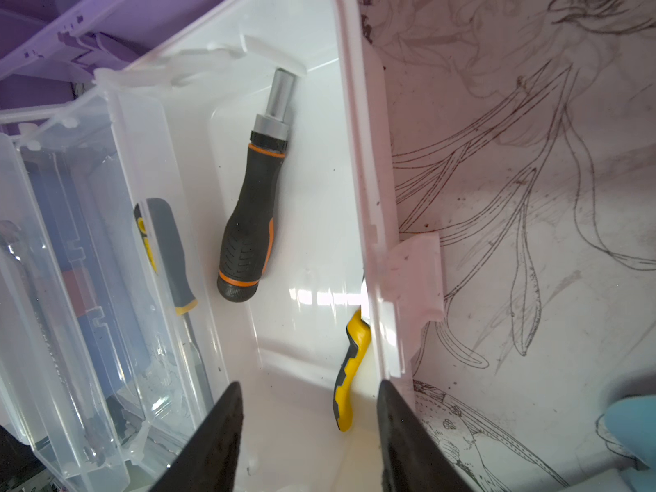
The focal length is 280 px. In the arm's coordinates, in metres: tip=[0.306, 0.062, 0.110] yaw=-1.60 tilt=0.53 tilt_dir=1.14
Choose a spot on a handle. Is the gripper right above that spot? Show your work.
Handle: pixel (358, 330)
Spot straight below the gripper: (385, 286)
Offset right in the picture ≈ -0.010 m
Offset up in the picture ≈ -0.023 m
Picture right, in the arm's axes = (cos(yaw), sin(yaw)) = (cos(-1.60), sin(-1.60)) = (-0.029, -1.000)
Picture up, in the arm's axes = (-sin(yaw), cos(yaw)) = (1.000, -0.029)
Move = offset right · picture right + offset up · picture up = -0.010 · (-0.029, -1.000) + (-0.023) · (1.000, -0.029) = (-0.023, 0.011) m
Target = tip + move = (0.306, 0.062) + (-0.023, 0.011) = (0.283, 0.073) m
Distance to move = √((-0.023)² + 0.011²) = 0.025 m
Lined up (within 0.02 m)? 0.025 ≥ 0.02, so no
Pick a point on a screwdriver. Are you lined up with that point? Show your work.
Screwdriver: pixel (248, 234)
Spot straight below the gripper: (385, 286)
Offset right in the picture ≈ -0.084 m
Offset up in the picture ≈ 0.030 m
Picture right, in the arm's axes = (cos(yaw), sin(yaw)) = (cos(-1.60), sin(-1.60)) = (-0.029, -1.000)
Picture up, in the arm's axes = (-sin(yaw), cos(yaw)) = (1.000, -0.029)
Move = offset right · picture right + offset up · picture up = -0.084 · (-0.029, -1.000) + 0.030 · (1.000, -0.029) = (0.032, 0.083) m
Target = tip + move = (0.306, 0.062) + (0.032, 0.083) = (0.338, 0.145) m
Distance to move = √(0.032² + 0.083²) = 0.089 m
Lined up (within 0.02 m)? 0.089 ≥ 0.02, so no
